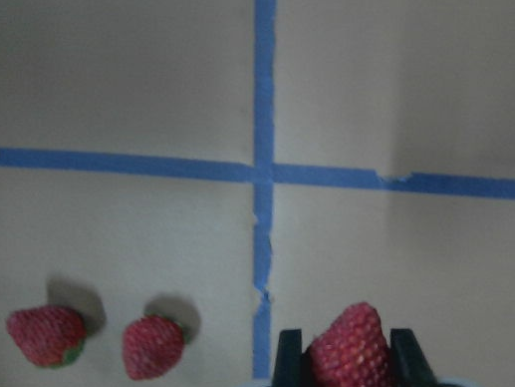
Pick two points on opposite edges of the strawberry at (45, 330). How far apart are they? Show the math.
Real span ≈ 3.2 cm
Opposite edges: (41, 307), (53, 367)
Apparent span = √((53 − 41)² + (367 − 307)²) = 61 px
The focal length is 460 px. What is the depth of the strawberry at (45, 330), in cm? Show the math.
Depth = focal length × real span ÷ apparent span = 460 × 3.2 ÷ 61 = 24.1 cm
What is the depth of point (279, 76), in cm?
21.0
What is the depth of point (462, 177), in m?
0.215
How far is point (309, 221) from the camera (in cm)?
22.8
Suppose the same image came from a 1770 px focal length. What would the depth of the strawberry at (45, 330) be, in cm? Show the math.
Depth = focal length × real span ÷ apparent span = 1770 × 3.2 ÷ 61 = 92.9 cm
